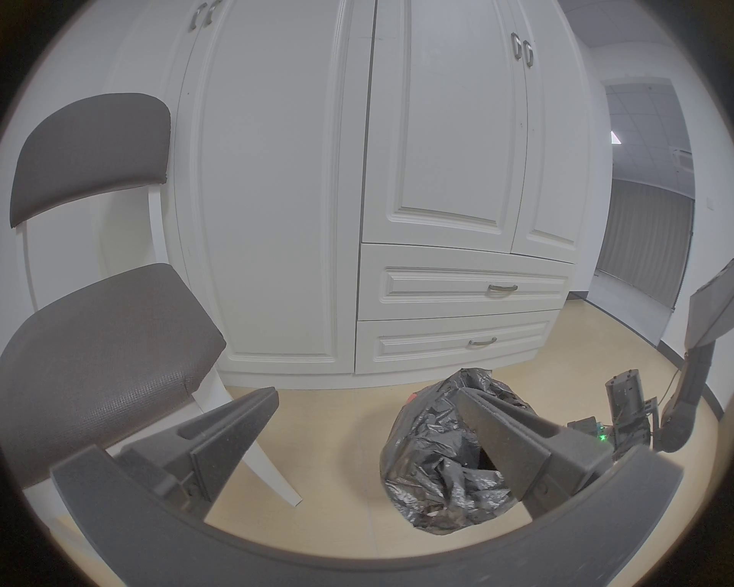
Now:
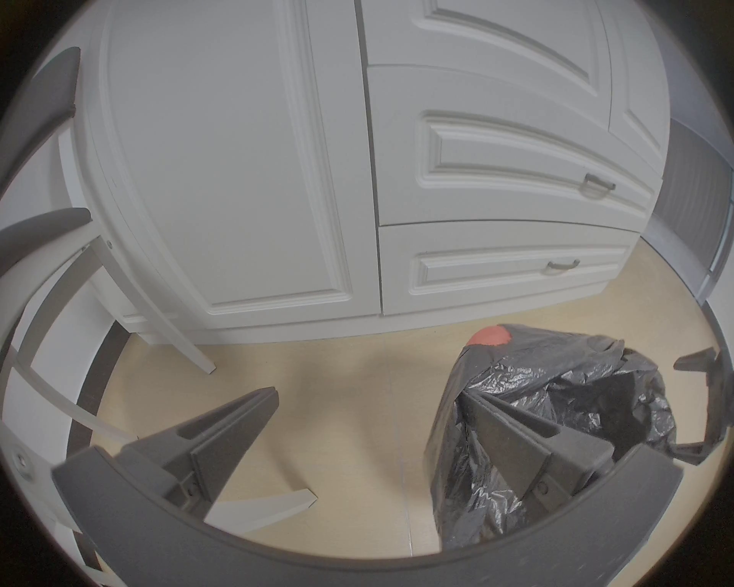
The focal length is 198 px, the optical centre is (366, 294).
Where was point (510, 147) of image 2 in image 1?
[432, 280]
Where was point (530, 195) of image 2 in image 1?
[447, 303]
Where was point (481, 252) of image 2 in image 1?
[418, 336]
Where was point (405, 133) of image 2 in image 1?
[375, 277]
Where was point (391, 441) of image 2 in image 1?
[358, 459]
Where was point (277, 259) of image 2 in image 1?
[295, 332]
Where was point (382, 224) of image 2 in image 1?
[359, 320]
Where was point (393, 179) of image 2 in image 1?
[367, 298]
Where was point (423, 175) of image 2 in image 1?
[383, 297]
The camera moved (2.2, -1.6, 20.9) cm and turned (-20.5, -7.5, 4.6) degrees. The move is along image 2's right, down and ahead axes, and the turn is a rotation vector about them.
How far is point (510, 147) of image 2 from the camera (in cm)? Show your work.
Same point in image 1: (432, 280)
Lens distortion: too large to triangulate
Depth by eye ~ 17.3 cm
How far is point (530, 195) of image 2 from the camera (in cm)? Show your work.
Same point in image 1: (447, 303)
Lens distortion: too large to triangulate
Depth by eye ~ 21.6 cm
